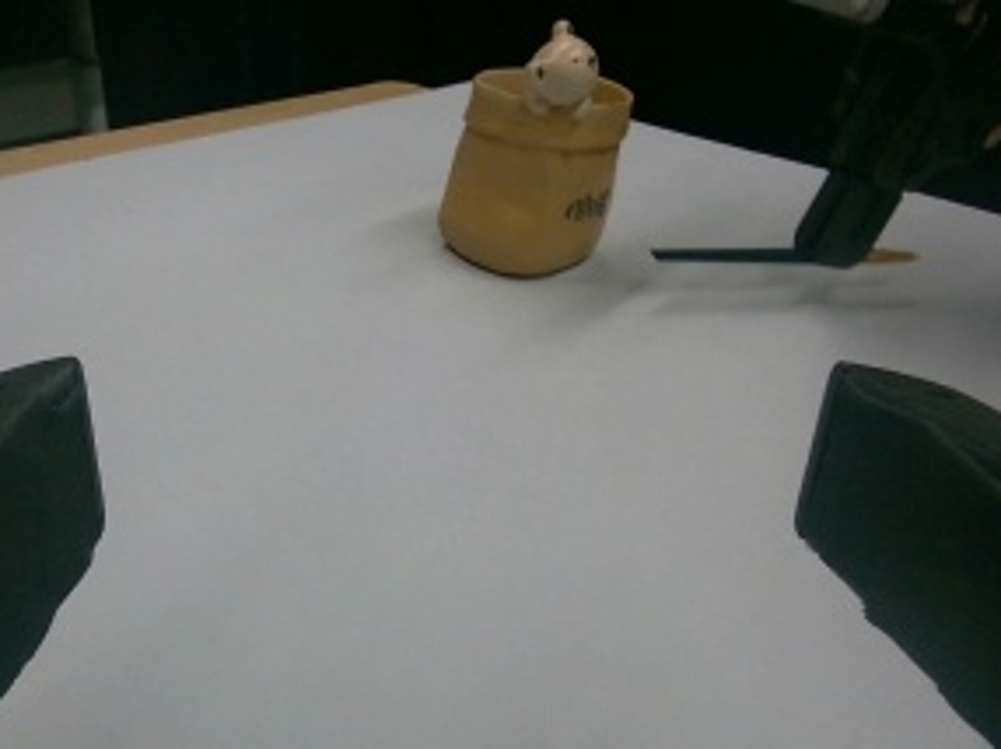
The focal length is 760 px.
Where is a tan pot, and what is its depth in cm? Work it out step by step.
Position in the image: (537, 187)
Edge pixels: (464, 130), (613, 169)
Apparent span = sqrt((613 - 464)^2 + (169 - 130)^2) = 154 px
True span ≈ 7.0 cm
Depth = focal length * true span / apparent span = 760 * 7.0 / 154 = 34.5 cm
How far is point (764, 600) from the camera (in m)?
0.208
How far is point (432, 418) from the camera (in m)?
0.263
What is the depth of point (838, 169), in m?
0.344
